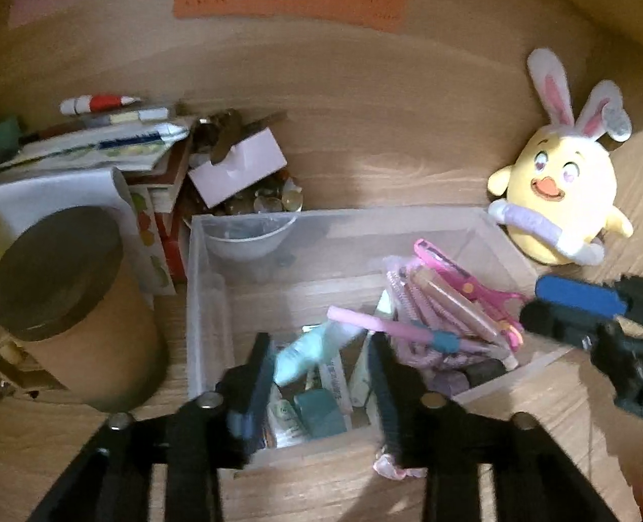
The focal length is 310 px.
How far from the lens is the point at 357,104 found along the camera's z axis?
28.5 cm

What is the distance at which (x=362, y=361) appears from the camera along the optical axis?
0.690ft

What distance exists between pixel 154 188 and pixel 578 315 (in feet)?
0.833

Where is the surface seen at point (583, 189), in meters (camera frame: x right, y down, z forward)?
(0.299, -0.082, 0.255)

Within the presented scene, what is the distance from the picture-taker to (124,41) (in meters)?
0.178

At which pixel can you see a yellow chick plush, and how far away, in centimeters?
(561,194), 27.5 centimeters

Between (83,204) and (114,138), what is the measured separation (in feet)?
0.161

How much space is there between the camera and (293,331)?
0.241 metres

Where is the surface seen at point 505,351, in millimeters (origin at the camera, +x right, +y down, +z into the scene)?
(140, 69, 200)

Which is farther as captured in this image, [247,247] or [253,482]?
[247,247]

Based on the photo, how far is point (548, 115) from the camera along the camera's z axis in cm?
32.4

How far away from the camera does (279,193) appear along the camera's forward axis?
267 millimetres

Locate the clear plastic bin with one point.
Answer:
(209,290)

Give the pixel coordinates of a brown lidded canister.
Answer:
(69,300)

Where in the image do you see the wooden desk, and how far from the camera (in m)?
[323, 517], 0.143 m

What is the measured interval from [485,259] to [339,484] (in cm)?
23.3

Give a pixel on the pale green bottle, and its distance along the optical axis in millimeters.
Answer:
(307, 349), 189 millimeters

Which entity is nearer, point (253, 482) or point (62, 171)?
point (62, 171)

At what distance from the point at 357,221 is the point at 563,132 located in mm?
297

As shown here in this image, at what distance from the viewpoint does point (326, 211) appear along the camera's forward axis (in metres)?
0.231

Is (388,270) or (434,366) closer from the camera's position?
(434,366)

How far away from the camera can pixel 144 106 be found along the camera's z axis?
22.4 centimetres
